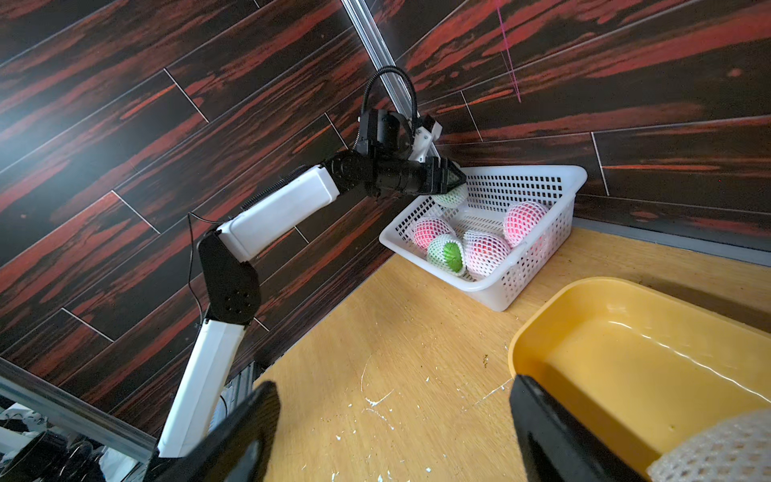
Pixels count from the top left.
the yellow tub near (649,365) horizontal offset from tool tip:
right 0.268 meters
approach-axis distance from fingertips to the yellow tub:
0.135 meters
